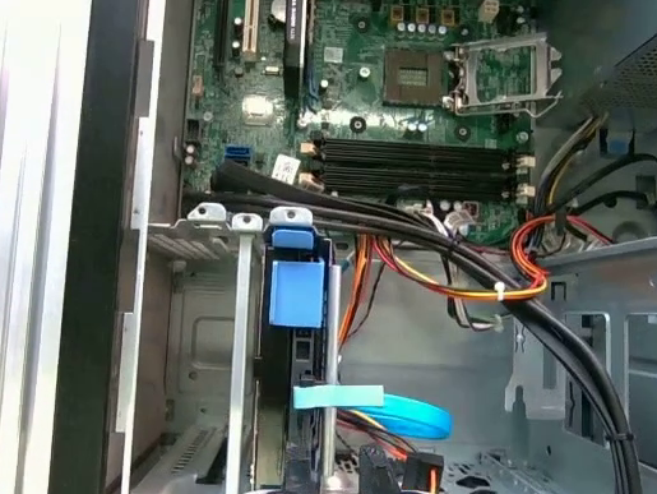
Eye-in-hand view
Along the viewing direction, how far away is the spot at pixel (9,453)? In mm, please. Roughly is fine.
329 mm.
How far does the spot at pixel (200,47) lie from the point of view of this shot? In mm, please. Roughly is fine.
358 mm.
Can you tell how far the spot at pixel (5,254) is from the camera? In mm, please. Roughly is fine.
346 mm.
